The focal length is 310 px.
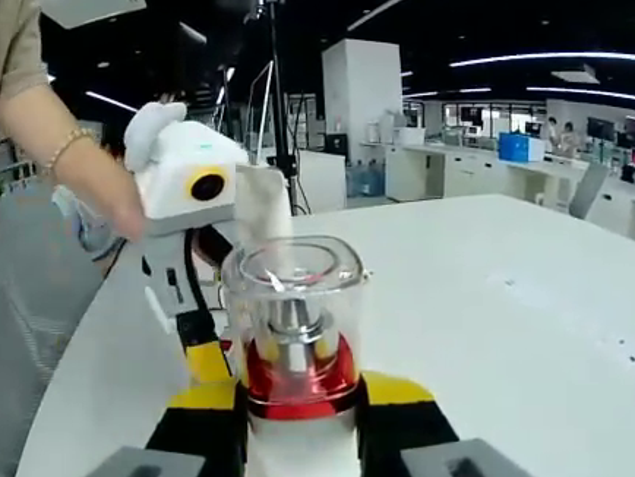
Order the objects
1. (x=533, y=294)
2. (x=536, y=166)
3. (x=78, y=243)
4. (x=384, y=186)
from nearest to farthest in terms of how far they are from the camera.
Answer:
(x=533, y=294)
(x=78, y=243)
(x=536, y=166)
(x=384, y=186)

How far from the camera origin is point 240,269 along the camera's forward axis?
9.0 cm

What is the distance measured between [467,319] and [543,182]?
2.88 metres

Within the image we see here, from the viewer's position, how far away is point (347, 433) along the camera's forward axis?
0.307 feet

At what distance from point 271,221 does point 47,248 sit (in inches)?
17.93

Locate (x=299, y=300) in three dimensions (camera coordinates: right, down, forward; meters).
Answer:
(-0.005, 0.017, 0.082)

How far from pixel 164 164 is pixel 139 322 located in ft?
0.85

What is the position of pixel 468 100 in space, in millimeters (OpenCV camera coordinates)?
(2852, -2576, 4840)

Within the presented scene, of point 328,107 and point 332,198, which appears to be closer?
point 332,198

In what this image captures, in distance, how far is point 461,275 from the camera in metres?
0.42

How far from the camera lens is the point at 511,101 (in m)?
4.46

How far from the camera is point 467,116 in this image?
4.79 m

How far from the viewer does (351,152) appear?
4466 millimetres

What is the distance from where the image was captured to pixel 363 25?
380.4 cm

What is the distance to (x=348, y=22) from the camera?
3.69m

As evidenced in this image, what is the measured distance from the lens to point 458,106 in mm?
4853

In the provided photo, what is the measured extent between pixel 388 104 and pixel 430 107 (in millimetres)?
1282

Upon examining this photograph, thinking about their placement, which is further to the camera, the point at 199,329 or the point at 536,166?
the point at 536,166

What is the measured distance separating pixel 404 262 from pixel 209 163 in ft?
1.24

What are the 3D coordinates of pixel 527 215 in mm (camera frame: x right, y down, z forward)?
(587, -65, 713)

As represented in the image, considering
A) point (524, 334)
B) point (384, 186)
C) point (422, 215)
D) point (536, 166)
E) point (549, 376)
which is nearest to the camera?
point (549, 376)

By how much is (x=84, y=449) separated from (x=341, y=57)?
5.02 meters

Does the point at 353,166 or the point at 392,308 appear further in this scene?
the point at 353,166
